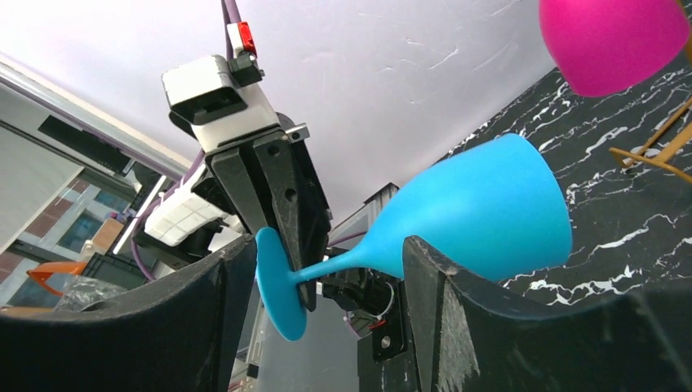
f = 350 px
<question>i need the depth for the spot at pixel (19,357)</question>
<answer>4cm</answer>
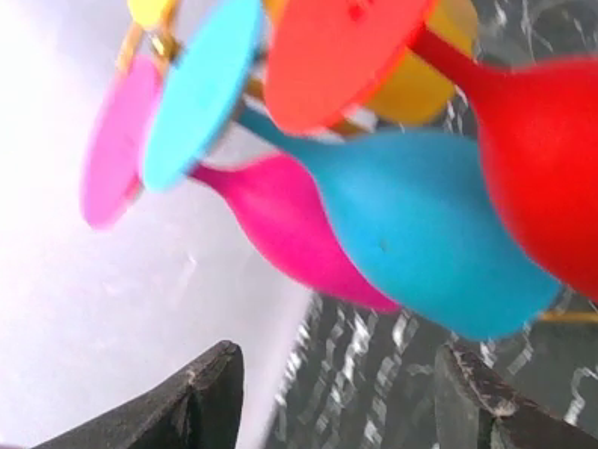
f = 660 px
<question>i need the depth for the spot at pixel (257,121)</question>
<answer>23cm</answer>
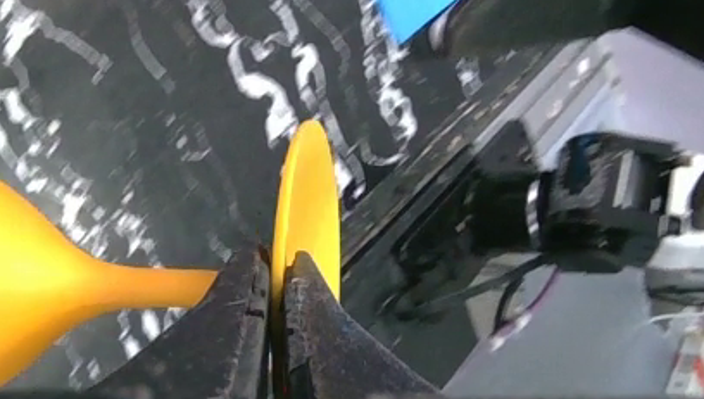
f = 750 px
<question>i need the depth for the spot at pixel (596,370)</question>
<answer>74cm</answer>
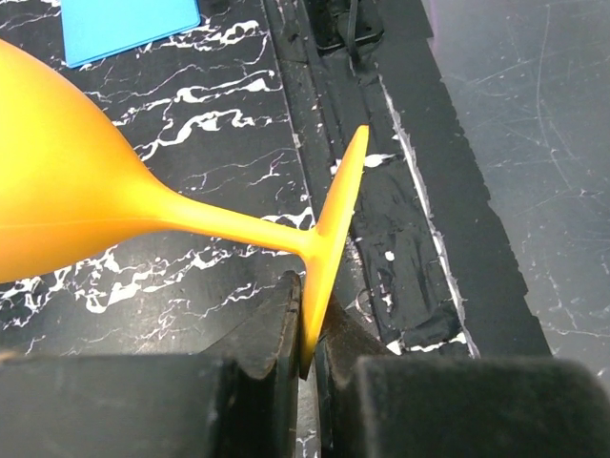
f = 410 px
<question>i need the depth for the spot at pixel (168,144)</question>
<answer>41cm</answer>
